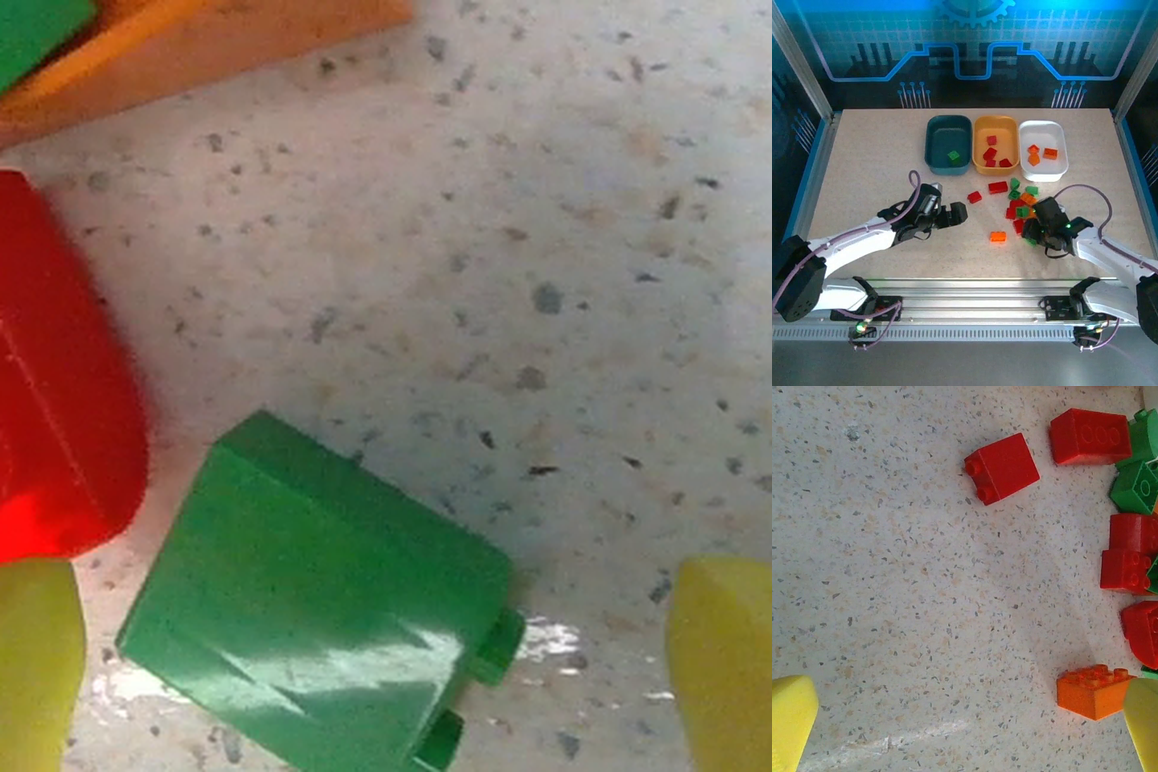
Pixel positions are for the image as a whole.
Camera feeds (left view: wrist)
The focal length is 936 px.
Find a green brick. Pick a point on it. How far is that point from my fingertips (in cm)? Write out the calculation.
Where the fingertips would meet: at (372, 604), depth: about 9.3 cm
Green brick: at (322, 611), depth: about 10.9 cm
Forward = object depth - fingertip depth = 10.9 - 9.3 = 1.6 cm
Right of the fingertips: about -0.6 cm
Down from the fingertips: about 0.7 cm
Distance = sqrt(forward^2 + right^2 + down^2) = sqrt(1.6^2 + (-0.6)^2 + 0.7^2) = 1.8 cm
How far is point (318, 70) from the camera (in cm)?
11.9
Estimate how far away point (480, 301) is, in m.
0.117
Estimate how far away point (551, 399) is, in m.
0.116
